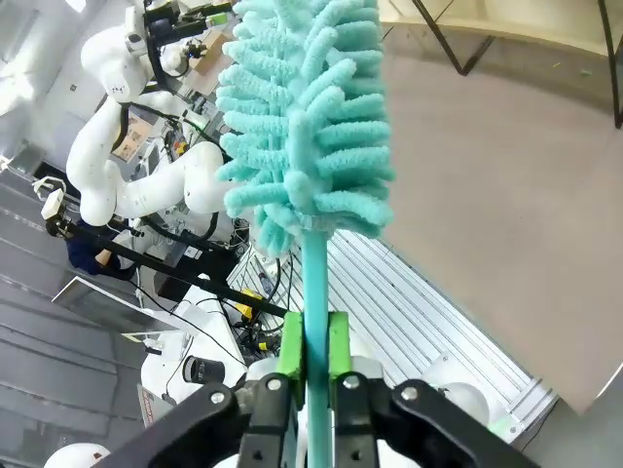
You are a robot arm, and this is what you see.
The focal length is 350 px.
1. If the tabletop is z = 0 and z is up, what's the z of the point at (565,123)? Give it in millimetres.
0 millimetres
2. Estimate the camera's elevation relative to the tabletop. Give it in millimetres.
546 millimetres
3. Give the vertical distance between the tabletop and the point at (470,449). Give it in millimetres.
450 millimetres
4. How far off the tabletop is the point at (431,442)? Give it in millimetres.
447 millimetres
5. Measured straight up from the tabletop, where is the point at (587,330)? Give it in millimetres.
0 millimetres
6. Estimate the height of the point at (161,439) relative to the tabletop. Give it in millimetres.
505 millimetres
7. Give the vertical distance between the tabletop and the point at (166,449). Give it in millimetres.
504 millimetres
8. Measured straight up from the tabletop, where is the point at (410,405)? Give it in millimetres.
450 millimetres
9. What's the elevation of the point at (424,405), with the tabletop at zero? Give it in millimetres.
447 millimetres
